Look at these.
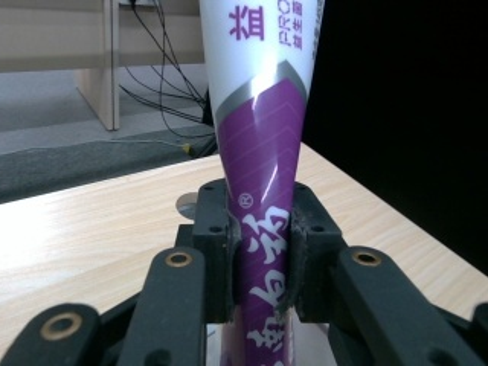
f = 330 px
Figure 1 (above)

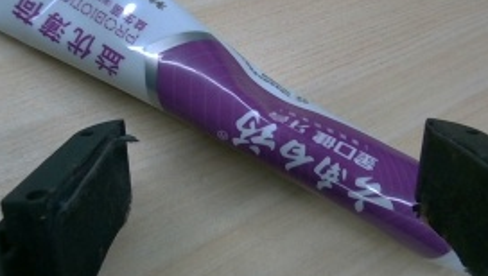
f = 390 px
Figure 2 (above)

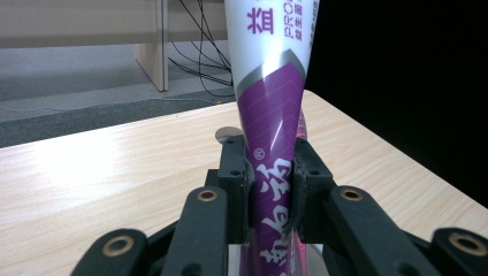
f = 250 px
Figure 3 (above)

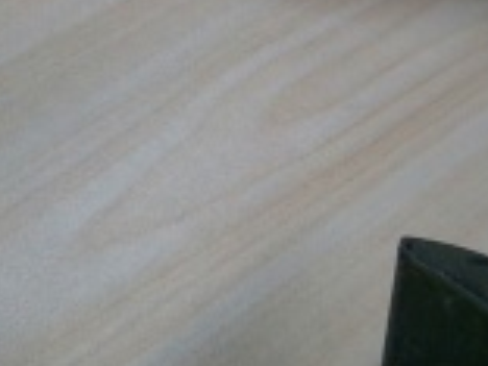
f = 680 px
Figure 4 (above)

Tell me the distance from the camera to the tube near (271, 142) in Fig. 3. 0.08 m
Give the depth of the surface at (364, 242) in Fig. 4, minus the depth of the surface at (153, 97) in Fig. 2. 0.02 m
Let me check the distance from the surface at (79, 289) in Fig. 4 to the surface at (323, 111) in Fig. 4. 0.07 m
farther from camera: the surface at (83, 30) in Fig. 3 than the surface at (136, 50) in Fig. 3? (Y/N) N
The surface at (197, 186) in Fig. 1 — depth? 0.42 m
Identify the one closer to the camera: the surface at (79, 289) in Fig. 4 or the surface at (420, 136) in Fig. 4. the surface at (79, 289) in Fig. 4
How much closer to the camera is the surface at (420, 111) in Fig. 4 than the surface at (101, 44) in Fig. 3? 1.16 m
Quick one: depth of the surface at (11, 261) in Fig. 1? 0.28 m
